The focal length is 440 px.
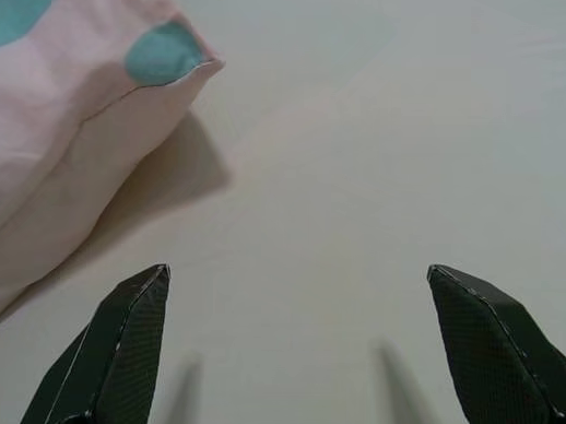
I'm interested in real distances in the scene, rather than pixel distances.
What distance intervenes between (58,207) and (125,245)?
0.145 ft

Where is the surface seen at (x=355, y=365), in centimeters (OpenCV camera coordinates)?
(2.9, 6.1, 17.5)

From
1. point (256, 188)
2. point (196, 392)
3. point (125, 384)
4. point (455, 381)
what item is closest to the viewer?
point (125, 384)

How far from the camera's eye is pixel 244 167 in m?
0.27

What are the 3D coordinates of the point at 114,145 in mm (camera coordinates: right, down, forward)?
(-85, -33, 219)

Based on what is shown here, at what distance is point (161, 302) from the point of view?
0.336 ft

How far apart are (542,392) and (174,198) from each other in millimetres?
224

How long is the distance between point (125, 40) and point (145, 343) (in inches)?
5.85

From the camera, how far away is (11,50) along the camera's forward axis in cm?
18.8

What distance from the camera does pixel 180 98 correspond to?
222 mm

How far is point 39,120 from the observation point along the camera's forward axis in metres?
0.19

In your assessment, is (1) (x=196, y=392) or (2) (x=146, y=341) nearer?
(2) (x=146, y=341)

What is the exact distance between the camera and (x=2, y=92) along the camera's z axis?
184 mm

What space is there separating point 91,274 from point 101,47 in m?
0.13

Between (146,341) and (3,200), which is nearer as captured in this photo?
(146,341)

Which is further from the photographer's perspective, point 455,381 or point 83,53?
point 83,53

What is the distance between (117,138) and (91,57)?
0.138 ft

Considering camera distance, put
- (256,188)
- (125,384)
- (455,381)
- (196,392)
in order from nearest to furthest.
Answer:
(125,384) → (455,381) → (196,392) → (256,188)

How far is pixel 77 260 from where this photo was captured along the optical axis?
25.4 centimetres

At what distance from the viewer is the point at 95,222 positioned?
25.2 cm

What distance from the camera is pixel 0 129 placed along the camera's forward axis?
0.603ft

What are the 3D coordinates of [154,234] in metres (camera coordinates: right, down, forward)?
(-0.074, 0.013, 0.251)
